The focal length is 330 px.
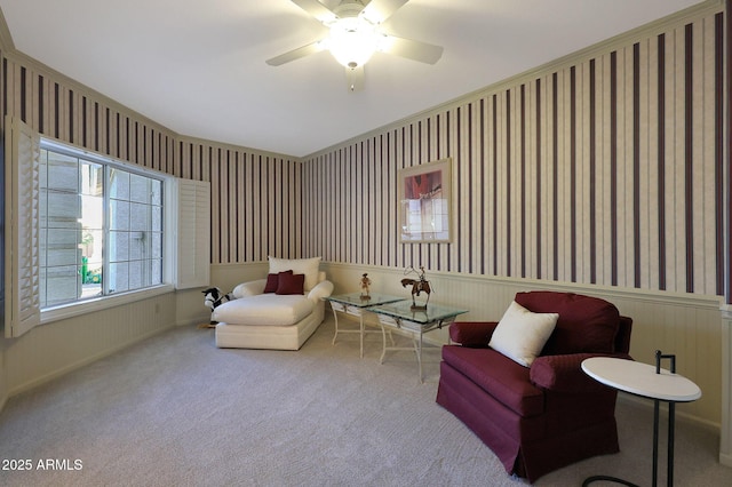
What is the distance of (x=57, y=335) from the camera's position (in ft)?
9.61

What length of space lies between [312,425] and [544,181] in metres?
2.70

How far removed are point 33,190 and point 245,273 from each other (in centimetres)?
289

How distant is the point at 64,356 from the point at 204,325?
158 centimetres

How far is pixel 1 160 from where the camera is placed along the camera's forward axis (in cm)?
237

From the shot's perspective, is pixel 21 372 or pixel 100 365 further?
pixel 100 365

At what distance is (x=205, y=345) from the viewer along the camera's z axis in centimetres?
374

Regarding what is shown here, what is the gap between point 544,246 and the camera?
113 inches

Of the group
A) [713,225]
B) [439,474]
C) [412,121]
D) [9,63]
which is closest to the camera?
[439,474]

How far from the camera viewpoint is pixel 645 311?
93.5 inches

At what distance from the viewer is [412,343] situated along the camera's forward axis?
3787mm

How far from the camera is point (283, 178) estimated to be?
5.61 meters

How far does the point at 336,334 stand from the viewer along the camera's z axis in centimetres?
393

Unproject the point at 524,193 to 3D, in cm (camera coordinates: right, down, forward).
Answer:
(146, -46, 301)

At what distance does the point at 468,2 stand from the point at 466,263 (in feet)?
7.50

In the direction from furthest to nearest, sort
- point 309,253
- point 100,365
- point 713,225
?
point 309,253 → point 100,365 → point 713,225

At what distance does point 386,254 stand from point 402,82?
2.12 m

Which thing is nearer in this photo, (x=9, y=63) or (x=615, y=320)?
(x=615, y=320)

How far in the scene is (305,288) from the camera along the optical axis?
4570 millimetres

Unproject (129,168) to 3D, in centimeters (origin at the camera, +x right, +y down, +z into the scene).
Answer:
(-276, -87, 382)

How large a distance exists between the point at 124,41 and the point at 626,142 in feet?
12.4

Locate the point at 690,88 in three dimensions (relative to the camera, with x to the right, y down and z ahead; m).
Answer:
(2.15, -1.03, 2.17)

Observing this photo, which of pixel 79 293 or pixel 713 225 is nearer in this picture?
pixel 713 225
